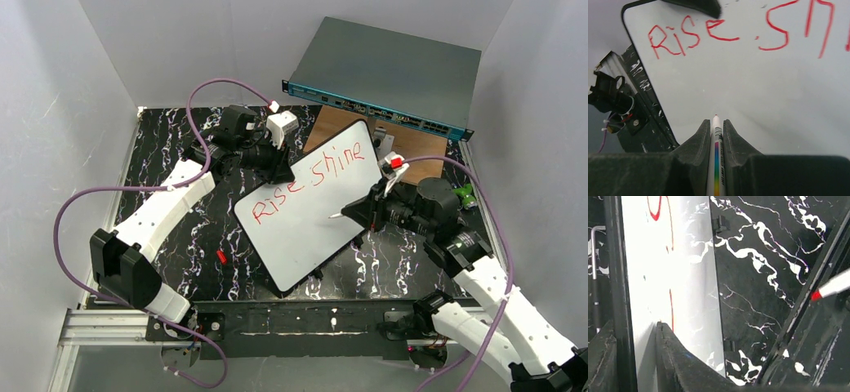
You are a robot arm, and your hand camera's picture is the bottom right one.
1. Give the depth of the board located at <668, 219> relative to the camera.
0.191 m
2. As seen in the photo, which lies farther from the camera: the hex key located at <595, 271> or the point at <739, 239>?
the point at <739, 239>
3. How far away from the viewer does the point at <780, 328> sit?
0.471 m
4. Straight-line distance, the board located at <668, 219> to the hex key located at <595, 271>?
0.192 m
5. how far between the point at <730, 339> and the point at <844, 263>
0.215 m
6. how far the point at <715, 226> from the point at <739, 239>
0.039 m
